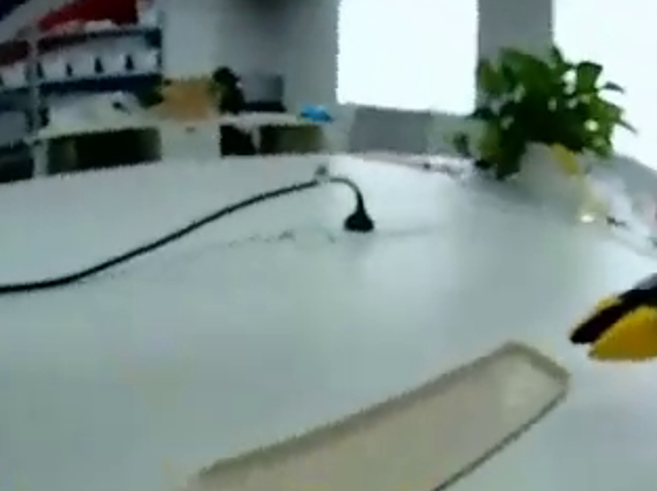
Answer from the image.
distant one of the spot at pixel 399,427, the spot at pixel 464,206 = spot at pixel 464,206
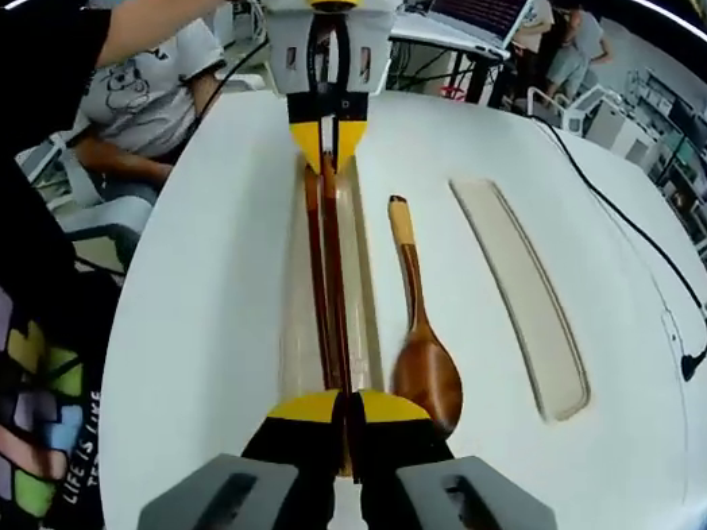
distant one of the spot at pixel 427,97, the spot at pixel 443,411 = spot at pixel 427,97
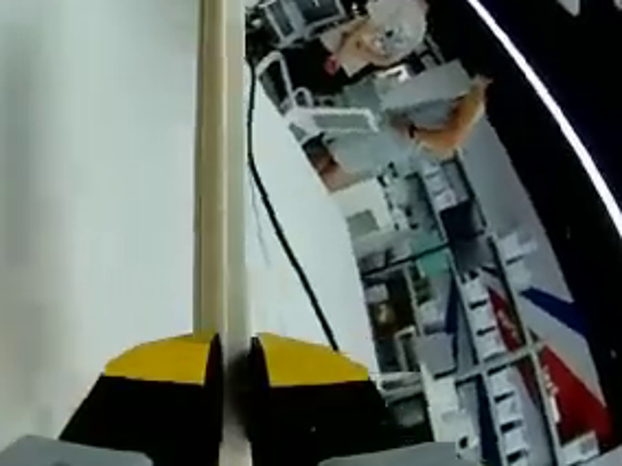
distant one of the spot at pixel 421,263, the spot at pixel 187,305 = spot at pixel 421,263
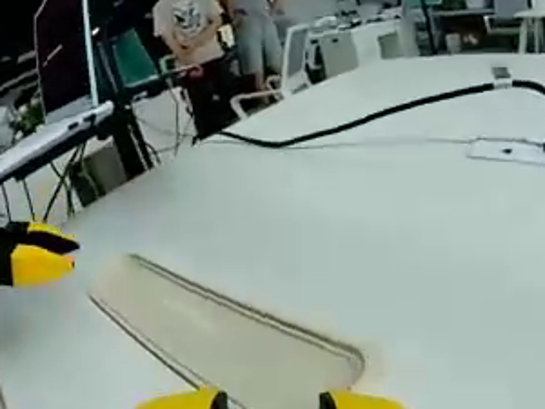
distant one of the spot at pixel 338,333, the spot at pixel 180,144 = spot at pixel 180,144
